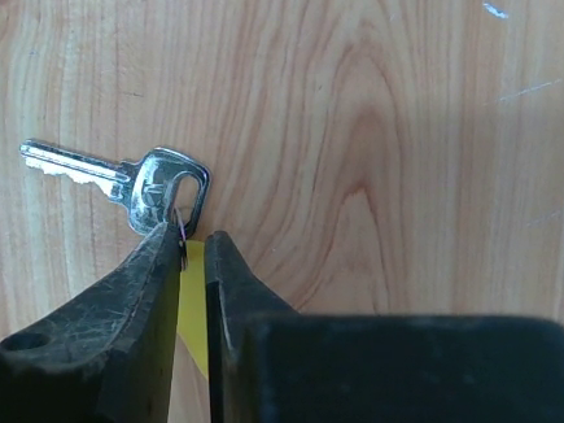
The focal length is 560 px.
- more distant of the spot at (401, 297) / the spot at (206, 39): The spot at (401, 297)
- the spot at (558, 397) vs the spot at (374, 195) closest: The spot at (558, 397)
- camera-to-spot at (48, 286) distance: 16 centimeters
- distance from the spot at (401, 297) to the spot at (48, 286): 10 centimeters
- the spot at (420, 64) depth: 15 centimeters
- the spot at (86, 57) observed depth: 14 centimeters
